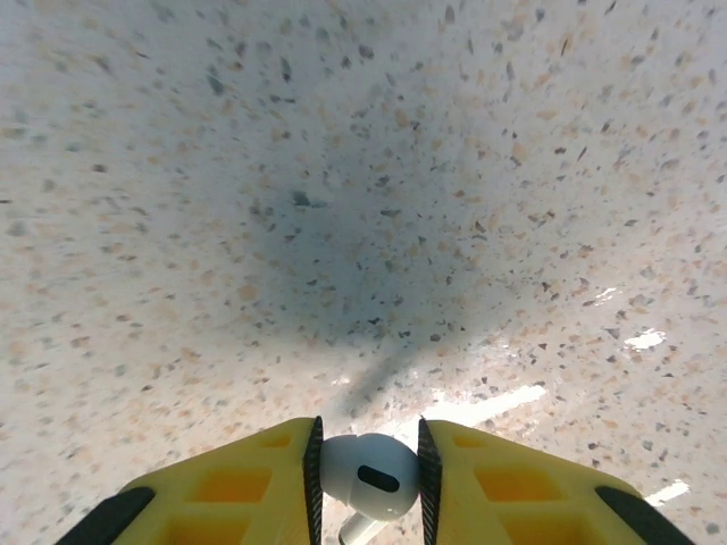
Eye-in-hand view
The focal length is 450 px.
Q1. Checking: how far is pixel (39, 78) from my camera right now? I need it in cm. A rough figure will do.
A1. In this image, the depth of pixel (39, 78) is roughly 10 centimeters.

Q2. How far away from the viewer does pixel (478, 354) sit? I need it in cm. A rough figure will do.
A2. From the look of it, pixel (478, 354) is 11 centimeters from the camera.

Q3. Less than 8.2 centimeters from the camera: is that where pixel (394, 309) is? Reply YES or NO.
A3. NO

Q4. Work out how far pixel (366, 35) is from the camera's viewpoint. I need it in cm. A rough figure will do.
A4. Measured from the camera, pixel (366, 35) is 10 centimeters away.

